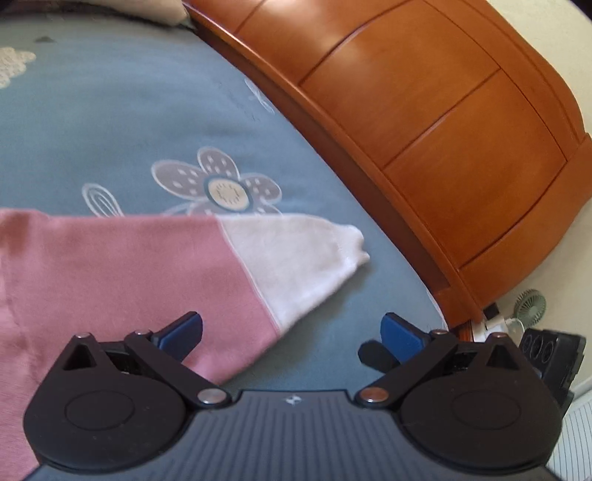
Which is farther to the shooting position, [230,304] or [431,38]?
[431,38]

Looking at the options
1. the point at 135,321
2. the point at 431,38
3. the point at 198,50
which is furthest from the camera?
the point at 198,50

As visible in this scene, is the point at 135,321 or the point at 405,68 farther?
the point at 405,68

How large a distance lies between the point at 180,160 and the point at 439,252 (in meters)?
0.47

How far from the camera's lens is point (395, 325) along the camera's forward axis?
122 millimetres

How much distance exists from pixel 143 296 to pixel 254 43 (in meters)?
0.65

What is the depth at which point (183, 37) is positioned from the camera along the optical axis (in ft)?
1.62

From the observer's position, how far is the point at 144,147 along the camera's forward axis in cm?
23.9

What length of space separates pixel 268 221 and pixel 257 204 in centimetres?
3.2

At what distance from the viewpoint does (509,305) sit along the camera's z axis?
54.0 centimetres

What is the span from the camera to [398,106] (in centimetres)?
45.8

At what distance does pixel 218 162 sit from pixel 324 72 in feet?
1.20

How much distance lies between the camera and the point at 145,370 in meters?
0.07

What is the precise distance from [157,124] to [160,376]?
11.76 inches

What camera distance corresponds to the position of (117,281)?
14.9 centimetres

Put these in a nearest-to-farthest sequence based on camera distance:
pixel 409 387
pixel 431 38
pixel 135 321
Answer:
pixel 409 387 < pixel 135 321 < pixel 431 38

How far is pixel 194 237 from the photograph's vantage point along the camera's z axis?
21.5cm

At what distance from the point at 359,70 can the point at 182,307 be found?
0.54 metres

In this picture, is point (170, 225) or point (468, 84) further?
point (468, 84)

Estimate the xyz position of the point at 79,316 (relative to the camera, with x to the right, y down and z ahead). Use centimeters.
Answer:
(-12.1, 3.8, 11.8)

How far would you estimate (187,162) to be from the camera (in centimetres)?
27.1

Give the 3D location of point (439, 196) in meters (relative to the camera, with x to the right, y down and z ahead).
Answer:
(0.284, -0.103, 0.474)

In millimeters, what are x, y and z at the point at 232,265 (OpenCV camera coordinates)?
(-50, 13, 226)
